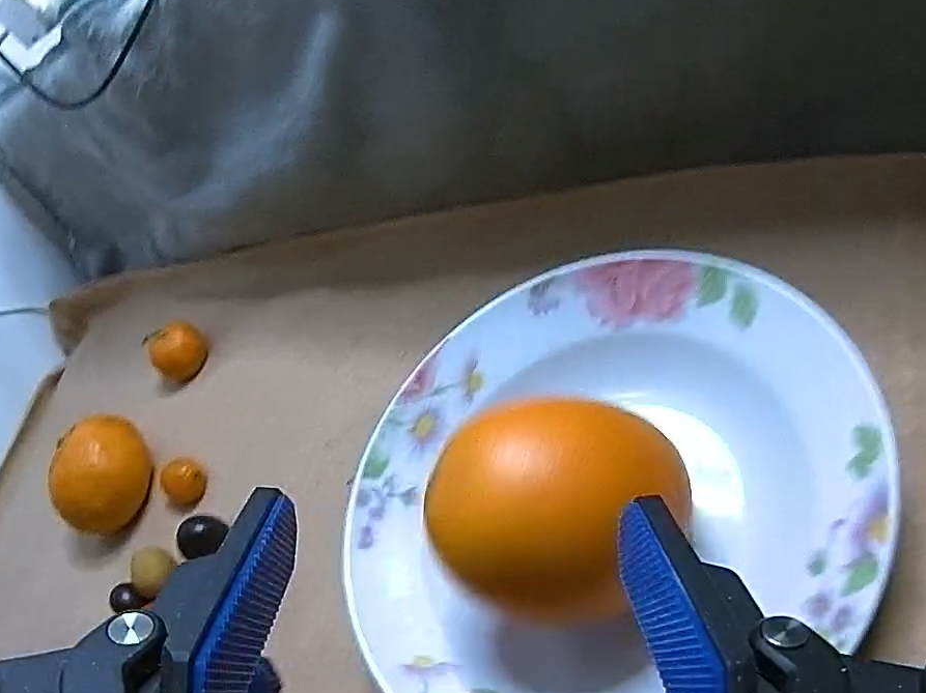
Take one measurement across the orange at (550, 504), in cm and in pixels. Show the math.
True size ≈ 6.1 cm
Edges: (482, 598), (621, 408)
Size in pixels = √((621 − 482)² + (598 − 408)²) = 235 px
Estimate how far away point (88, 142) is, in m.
0.365
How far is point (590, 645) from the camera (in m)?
0.177
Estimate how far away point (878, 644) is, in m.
0.135
